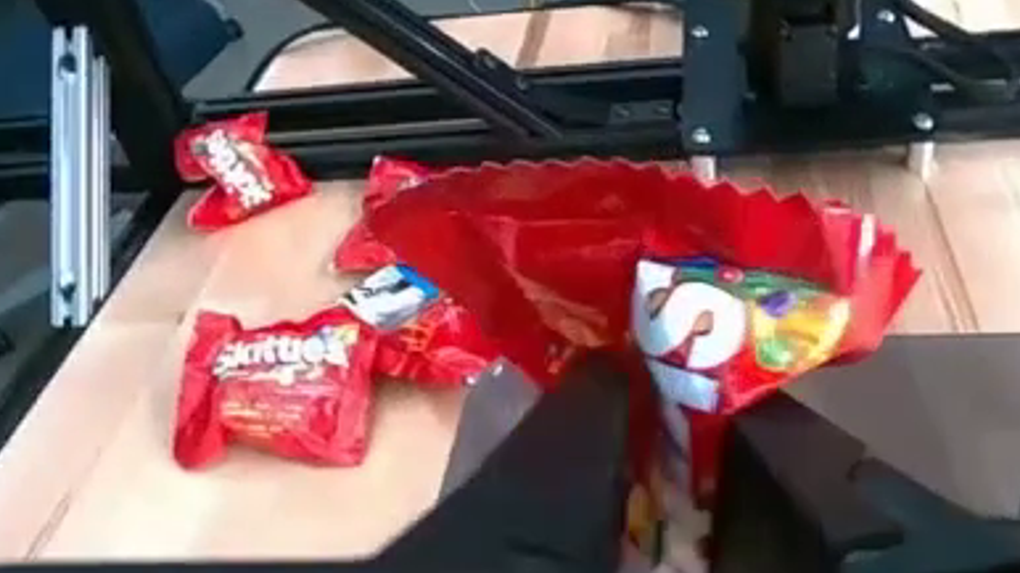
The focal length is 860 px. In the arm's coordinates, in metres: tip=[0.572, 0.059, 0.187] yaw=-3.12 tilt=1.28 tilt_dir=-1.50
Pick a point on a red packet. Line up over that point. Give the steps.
Red packet: pixel (712, 299)
Spot straight below the gripper: (664, 379)
Gap right in the image ≈ 0.006 m
Gap up in the image ≈ -0.009 m, ignoring height (the point only appears above the landing spot because of the viewpoint)
Image right, in the arm's axes = (cos(yaw), sin(yaw)) = (cos(-3.12), sin(-3.12)) = (-1.000, -0.022)
Image up, in the arm's axes = (-sin(yaw), cos(yaw)) = (0.022, -1.000)
Move = gap right * image right + gap up * image up = 0.006 * (-1.000, -0.022) + (-0.009) * (0.022, -1.000) = (-0.006, 0.009) m
New position = tip + move = (0.572, 0.059) + (-0.006, 0.009) = (0.566, 0.068) m
Length of the move = sqrt((-0.006)^2 + 0.009^2) = 0.011 m
Already lined up (within 0.02 m)? 0.011 < 0.02, so yes
